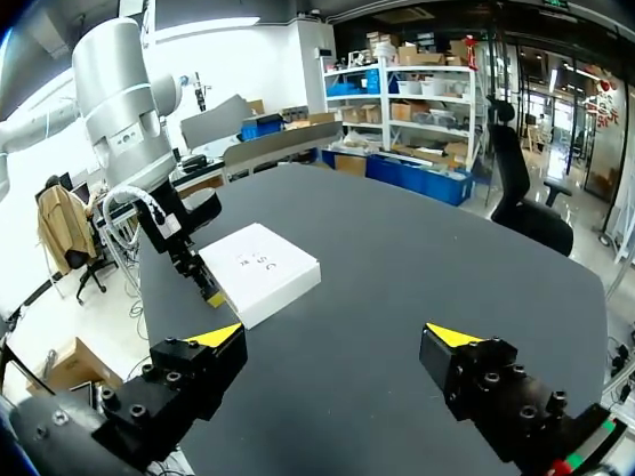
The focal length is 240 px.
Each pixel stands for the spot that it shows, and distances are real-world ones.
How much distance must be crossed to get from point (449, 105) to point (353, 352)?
3.11m

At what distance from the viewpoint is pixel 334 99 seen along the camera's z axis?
3304 millimetres

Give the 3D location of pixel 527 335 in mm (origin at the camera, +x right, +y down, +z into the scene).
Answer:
(282, 131, 213)

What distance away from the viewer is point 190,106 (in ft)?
8.62

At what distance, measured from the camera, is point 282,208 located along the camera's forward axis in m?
0.63

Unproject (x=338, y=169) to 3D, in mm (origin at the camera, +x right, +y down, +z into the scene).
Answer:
(208, -700, 2382)

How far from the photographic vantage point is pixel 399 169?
248.2 centimetres

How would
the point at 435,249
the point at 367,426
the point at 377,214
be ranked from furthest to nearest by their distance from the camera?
the point at 377,214, the point at 435,249, the point at 367,426

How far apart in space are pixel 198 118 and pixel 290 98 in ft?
5.11

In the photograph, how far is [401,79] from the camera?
8.105ft

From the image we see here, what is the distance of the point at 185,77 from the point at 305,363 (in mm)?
2033

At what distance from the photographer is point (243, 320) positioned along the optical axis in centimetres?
29.8

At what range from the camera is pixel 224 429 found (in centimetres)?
18.5

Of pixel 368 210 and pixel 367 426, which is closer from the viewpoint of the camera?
pixel 367 426

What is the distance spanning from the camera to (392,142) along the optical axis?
291.4 centimetres

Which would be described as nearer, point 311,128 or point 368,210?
point 368,210

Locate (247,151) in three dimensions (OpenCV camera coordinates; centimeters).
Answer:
(-61.2, -74.6, 192.1)

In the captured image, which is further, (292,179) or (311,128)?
(311,128)

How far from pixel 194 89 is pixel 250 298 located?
6.419 ft

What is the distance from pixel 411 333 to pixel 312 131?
2.38 metres

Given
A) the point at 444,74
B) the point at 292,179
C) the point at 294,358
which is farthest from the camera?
the point at 444,74

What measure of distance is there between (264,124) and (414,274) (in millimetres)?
2314

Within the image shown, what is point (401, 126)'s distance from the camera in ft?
9.04
